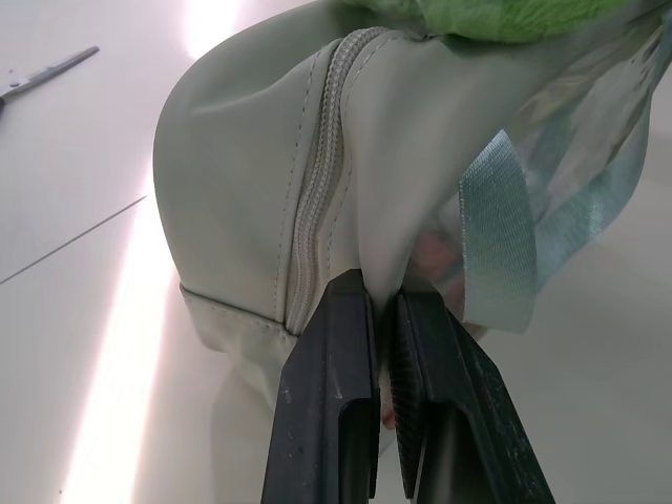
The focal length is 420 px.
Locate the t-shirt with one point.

I can't tell, because I don't see any t-shirt.

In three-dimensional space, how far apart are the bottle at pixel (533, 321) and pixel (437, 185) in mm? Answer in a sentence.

I don't see a bottle.

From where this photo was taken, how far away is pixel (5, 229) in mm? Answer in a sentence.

The depth is 267 millimetres.

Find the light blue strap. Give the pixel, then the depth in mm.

(494, 242), 104 millimetres

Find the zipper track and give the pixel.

(321, 177)

